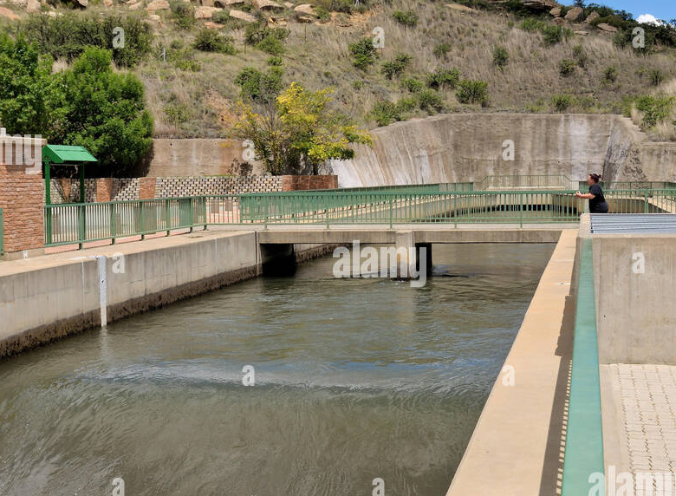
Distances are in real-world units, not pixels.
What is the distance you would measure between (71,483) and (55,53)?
48.7m

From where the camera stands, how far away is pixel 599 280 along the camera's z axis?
10.8m

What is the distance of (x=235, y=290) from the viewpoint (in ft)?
81.2

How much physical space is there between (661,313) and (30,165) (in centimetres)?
1316

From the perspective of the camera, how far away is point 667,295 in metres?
10.6

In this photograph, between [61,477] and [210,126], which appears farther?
[210,126]

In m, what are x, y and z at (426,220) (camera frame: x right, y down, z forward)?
(2.64, -0.81, 28.43)

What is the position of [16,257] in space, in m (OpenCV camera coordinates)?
(-6.29, 0.19, 19.05)

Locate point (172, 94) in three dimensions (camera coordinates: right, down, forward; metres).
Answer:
(-8.39, -7.73, 49.55)

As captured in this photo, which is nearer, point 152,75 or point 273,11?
point 152,75

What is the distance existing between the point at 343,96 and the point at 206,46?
1007cm

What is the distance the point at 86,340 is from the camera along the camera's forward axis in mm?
17821

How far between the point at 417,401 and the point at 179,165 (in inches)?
1176

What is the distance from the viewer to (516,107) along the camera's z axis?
71.5 metres

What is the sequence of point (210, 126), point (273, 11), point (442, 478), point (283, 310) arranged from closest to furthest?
point (442, 478) < point (283, 310) < point (210, 126) < point (273, 11)

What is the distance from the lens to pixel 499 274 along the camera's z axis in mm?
28352

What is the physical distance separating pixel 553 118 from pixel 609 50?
21.6m

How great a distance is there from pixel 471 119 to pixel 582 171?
314 inches

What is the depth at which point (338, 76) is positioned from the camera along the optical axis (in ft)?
212

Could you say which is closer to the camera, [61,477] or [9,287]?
[61,477]

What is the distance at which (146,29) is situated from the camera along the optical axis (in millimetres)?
65470

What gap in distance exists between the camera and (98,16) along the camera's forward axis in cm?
6604

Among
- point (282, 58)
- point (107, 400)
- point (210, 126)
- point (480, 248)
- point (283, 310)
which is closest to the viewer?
point (107, 400)
